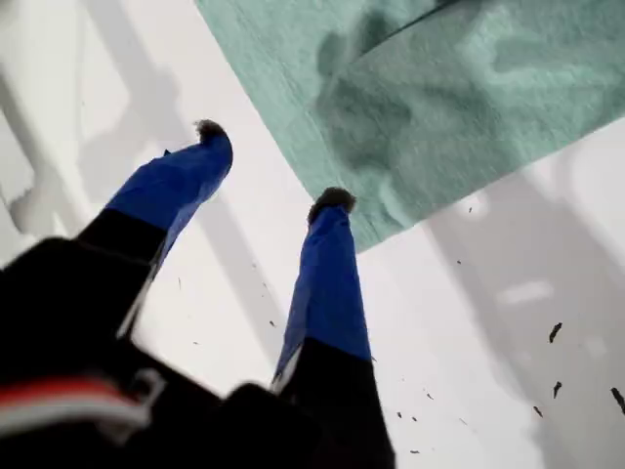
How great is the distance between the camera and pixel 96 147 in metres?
0.34

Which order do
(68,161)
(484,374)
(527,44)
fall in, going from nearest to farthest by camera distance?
(527,44) < (484,374) < (68,161)

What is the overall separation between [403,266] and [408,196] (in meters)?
0.04

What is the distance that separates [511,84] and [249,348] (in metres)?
0.24

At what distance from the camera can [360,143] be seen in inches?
8.97

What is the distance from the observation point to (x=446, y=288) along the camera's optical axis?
0.781 ft

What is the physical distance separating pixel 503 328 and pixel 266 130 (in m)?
0.15

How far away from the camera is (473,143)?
0.664ft

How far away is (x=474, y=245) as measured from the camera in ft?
0.73

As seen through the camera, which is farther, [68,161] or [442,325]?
[68,161]

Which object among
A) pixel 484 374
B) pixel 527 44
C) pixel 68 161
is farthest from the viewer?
pixel 68 161

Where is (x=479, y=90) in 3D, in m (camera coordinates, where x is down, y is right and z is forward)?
(-0.058, 0.068, 0.193)

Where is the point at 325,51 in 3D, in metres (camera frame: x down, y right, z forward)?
(-0.084, 0.007, 0.219)

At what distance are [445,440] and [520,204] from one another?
0.501ft

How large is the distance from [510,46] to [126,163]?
24.6 centimetres

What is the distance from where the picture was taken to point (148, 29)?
0.876 feet

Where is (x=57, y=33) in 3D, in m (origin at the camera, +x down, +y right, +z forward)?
(-0.130, -0.163, 0.312)

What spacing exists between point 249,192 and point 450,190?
0.12 m

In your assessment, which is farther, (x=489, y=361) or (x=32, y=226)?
(x=32, y=226)

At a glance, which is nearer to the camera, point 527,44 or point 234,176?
point 527,44

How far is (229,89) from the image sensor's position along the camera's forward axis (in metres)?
0.26

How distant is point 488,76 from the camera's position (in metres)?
0.19

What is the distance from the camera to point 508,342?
23.3 cm
